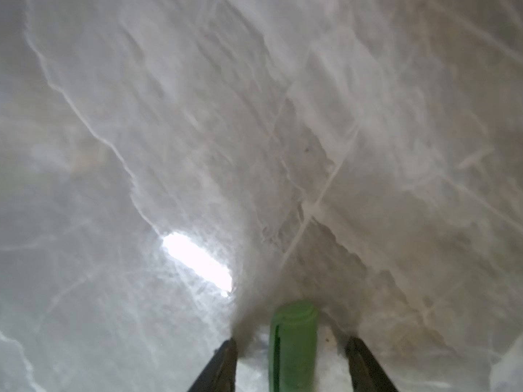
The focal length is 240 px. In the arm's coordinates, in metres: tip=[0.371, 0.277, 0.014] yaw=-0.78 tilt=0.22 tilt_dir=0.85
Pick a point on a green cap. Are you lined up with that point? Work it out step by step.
Green cap: at (295, 375)
Going straight down, the gripper lands at: (290, 354)
Offset right in the image: about 0.002 m
Offset up in the image: about -0.002 m
Image right, in the arm's axes = (cos(yaw), sin(yaw)) = (cos(-0.78), sin(-0.78)) = (0.711, -0.703)
Image up, in the arm's axes = (-sin(yaw), cos(yaw)) = (0.703, 0.711)
Move = offset right * image right + offset up * image up = 0.002 * (0.711, -0.703) + (-0.002) * (0.703, 0.711) = (0.000, -0.003) m
Goal = tip + move = (0.371, 0.277) + (0.000, -0.003) = (0.371, 0.274) m
Length of the move = sqrt(0.000^2 + (-0.003)^2) = 0.003 m
Lined up (within 0.02 m)? 0.003 < 0.02, so yes
